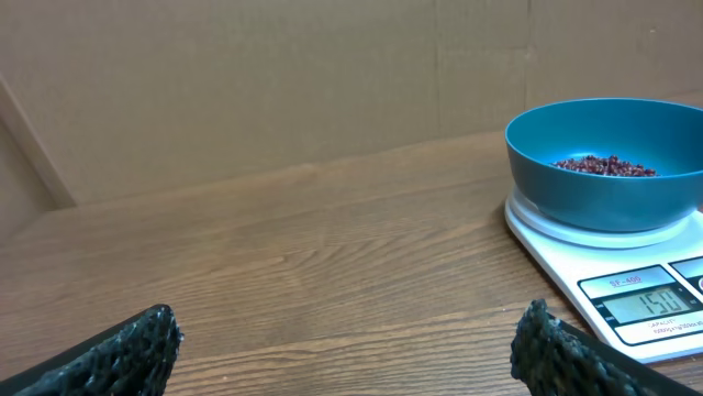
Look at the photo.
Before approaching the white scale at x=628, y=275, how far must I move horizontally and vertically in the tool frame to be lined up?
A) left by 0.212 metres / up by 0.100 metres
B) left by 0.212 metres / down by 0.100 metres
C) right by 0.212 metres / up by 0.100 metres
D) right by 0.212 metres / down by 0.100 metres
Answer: D
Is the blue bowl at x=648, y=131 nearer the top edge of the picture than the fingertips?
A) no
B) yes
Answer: B
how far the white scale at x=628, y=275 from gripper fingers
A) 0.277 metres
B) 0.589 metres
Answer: A
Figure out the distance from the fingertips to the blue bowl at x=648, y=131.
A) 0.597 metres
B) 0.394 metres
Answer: B
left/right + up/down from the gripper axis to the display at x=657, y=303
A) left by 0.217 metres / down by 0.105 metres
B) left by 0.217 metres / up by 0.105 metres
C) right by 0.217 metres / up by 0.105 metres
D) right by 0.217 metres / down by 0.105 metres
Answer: D
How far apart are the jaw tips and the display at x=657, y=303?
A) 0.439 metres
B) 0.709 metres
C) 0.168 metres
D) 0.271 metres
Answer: D
